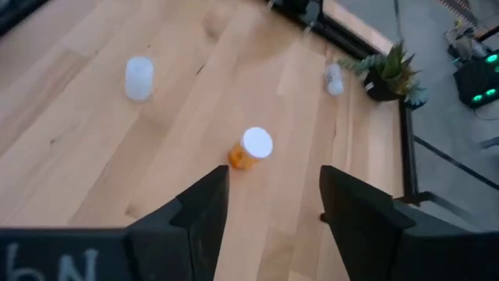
Poking the orange bottle at (252, 149) so it drifts toward the small white bottle at (139, 74): left or right side, as the camera sees it? -> Right
Suppose the small white bottle at (139, 74) is pushed on its left side, camera view. Does it slide toward the orange bottle at (252, 149)? -> Yes
In OpenGL-style texture coordinates with v = 0 at the bottom of the image, which has the smaller v, the small white bottle at (139, 74) or the orange bottle at (252, 149)? -> The orange bottle
Treating the picture as a map oriented with south at the top, which is further south: the orange bottle at (252, 149) or the small white bottle at (139, 74)? -> The small white bottle
